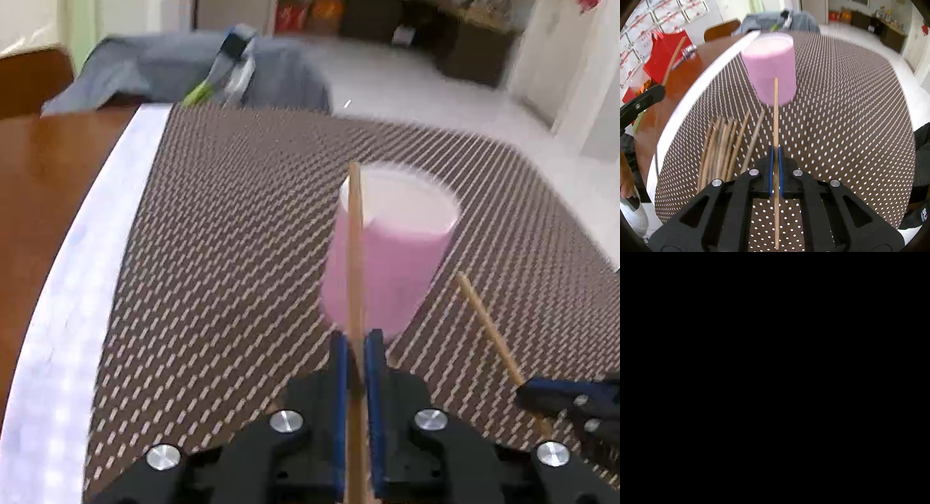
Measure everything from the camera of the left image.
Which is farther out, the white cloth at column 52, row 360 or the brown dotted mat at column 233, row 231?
brown dotted mat
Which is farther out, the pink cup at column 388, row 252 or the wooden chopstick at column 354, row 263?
pink cup
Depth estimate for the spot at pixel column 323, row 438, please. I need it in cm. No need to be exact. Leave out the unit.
8
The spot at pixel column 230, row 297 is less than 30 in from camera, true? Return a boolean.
True
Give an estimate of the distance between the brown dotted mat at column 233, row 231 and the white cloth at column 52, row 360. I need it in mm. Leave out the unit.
211
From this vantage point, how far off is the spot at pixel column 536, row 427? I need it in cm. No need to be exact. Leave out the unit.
26
